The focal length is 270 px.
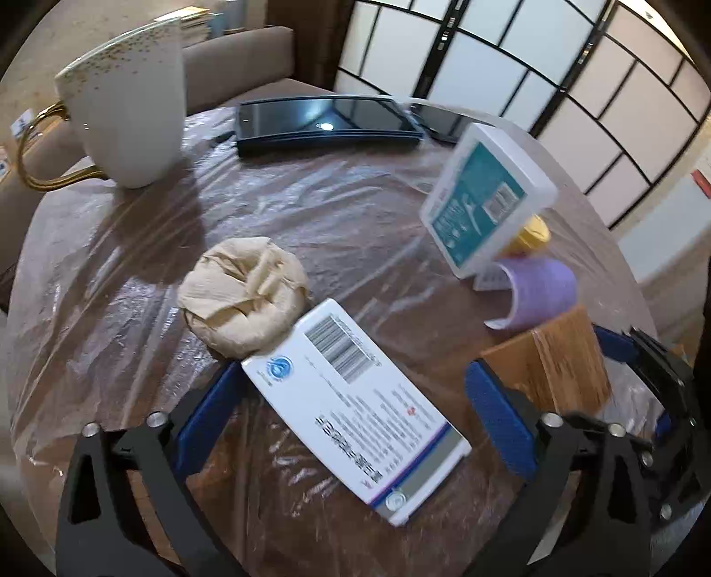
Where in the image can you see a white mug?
(129,102)

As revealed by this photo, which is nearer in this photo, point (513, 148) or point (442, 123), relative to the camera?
point (513, 148)

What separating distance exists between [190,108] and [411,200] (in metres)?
1.242

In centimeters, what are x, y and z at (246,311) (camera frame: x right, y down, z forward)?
(-4.4, 0.9, 10.6)

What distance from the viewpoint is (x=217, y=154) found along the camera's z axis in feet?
0.569

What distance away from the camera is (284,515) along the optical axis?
0.285 ft

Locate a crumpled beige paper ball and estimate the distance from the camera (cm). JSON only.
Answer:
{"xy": [245, 295], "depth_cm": 10.8}

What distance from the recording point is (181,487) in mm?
46

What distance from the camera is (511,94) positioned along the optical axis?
947 millimetres

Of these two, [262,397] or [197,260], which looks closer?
[262,397]

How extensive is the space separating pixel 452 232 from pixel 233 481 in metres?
0.170

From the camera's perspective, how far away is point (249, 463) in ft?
0.314

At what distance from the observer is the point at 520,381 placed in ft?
0.363

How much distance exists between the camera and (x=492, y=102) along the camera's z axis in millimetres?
1025

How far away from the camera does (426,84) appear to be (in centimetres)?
100.9

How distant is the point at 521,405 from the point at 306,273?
0.384 ft

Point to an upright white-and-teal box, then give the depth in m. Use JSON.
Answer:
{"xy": [484, 200], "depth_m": 0.118}

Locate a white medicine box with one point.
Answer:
(356, 409)

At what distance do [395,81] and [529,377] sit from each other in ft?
5.079

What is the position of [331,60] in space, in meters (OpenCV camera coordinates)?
(-0.132, -1.430, 1.253)

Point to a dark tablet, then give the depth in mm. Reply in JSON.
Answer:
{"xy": [325, 120], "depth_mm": 191}

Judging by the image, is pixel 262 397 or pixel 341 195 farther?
pixel 341 195
